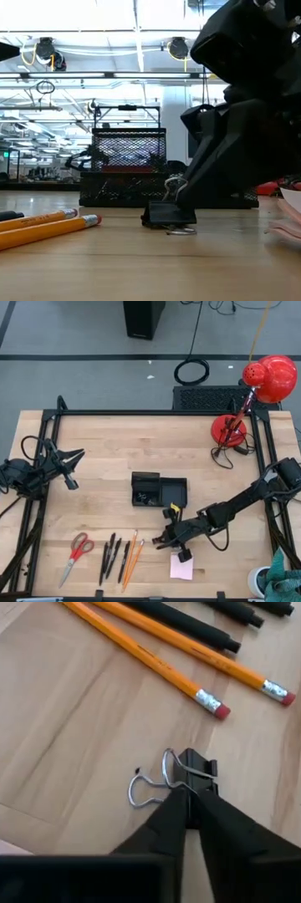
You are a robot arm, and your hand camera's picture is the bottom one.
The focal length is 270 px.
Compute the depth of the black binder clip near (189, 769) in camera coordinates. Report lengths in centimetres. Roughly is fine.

The depth is 13 centimetres.

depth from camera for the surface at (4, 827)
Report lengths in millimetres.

Estimated at 116 millimetres.

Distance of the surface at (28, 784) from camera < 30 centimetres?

yes

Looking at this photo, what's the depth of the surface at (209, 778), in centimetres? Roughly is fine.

It's about 13 centimetres away.

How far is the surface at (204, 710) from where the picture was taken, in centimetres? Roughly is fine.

It's about 15 centimetres away.

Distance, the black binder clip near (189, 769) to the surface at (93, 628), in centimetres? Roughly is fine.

That's roughly 11 centimetres.

